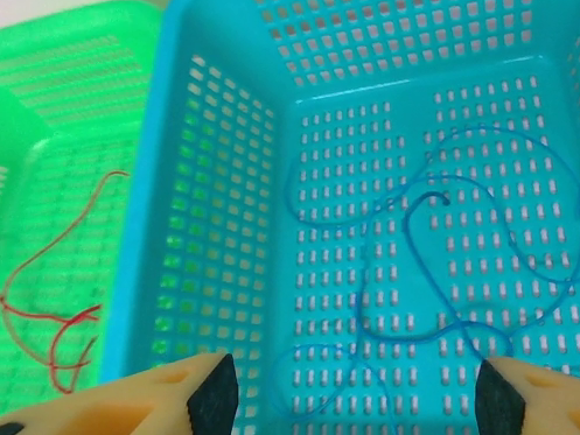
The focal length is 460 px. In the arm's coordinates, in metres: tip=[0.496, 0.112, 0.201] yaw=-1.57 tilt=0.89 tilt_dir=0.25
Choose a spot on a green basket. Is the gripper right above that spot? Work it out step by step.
Green basket: at (63, 76)
Going straight down, the gripper lands at: (446, 391)
Error right in the image ~ -0.275 m
Error up in the image ~ 0.228 m
Image right, in the arm's axes = (cos(yaw), sin(yaw)) = (cos(-1.57), sin(-1.57)) = (0.001, -1.000)
Image up, in the arm's axes = (-sin(yaw), cos(yaw)) = (1.000, 0.001)
Move = error right * image right + error up * image up = -0.275 * (0.001, -1.000) + 0.228 * (1.000, 0.001) = (0.228, 0.275) m
New position = tip + move = (0.496, 0.112) + (0.228, 0.275) = (0.724, 0.387) m
Length of the move = sqrt(0.228**2 + 0.275**2) = 0.357 m
Lined up (within 0.02 m)? 0.357 >= 0.02, so no
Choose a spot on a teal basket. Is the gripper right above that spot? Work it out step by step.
Teal basket: at (322, 58)
Going straight down, the gripper lands at: (446, 391)
Error right in the image ~ -0.066 m
Error up in the image ~ 0.212 m
Image right, in the arm's axes = (cos(yaw), sin(yaw)) = (cos(-1.57), sin(-1.57)) = (0.001, -1.000)
Image up, in the arm's axes = (-sin(yaw), cos(yaw)) = (1.000, 0.001)
Move = error right * image right + error up * image up = -0.066 * (0.001, -1.000) + 0.212 * (1.000, 0.001) = (0.212, 0.066) m
New position = tip + move = (0.496, 0.112) + (0.212, 0.066) = (0.708, 0.178) m
Length of the move = sqrt(0.212**2 + 0.066**2) = 0.222 m
Lined up (within 0.02 m)? 0.222 >= 0.02, so no
